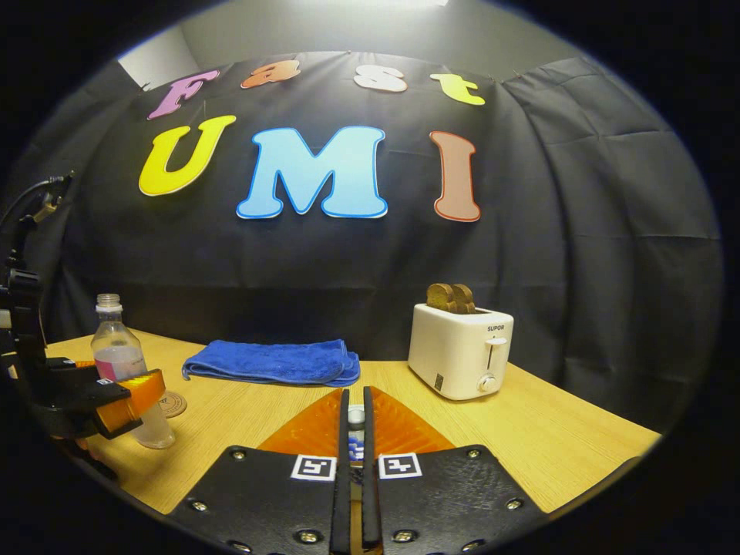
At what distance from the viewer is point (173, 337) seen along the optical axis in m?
0.51

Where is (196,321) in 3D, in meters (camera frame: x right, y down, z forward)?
(-0.450, 0.127, 0.516)

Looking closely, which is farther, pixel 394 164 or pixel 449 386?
pixel 394 164

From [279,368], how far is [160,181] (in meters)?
0.65

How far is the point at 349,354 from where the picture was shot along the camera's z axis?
0.55 meters

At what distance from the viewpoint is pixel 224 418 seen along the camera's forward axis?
25.4cm

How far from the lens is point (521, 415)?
0.923 ft

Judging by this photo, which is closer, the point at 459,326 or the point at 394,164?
the point at 459,326

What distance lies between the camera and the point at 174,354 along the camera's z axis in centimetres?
43.1

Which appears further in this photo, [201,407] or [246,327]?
[246,327]

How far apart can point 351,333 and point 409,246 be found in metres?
0.27

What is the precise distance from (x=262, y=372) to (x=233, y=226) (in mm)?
380

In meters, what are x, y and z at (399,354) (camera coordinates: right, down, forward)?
(0.076, 0.219, 0.586)

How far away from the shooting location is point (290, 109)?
0.53m

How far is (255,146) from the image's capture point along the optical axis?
0.51 m

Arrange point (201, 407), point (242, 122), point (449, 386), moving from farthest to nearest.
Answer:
point (242, 122) → point (449, 386) → point (201, 407)

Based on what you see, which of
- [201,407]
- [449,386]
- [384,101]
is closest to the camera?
[201,407]

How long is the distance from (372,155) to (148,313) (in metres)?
0.78

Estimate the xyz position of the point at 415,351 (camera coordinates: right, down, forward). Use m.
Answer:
(0.099, 0.182, 0.506)

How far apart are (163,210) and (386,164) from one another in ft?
2.02

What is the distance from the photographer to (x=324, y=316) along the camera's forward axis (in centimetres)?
55.7

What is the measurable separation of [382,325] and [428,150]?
1.784ft

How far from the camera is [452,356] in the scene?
0.36 meters
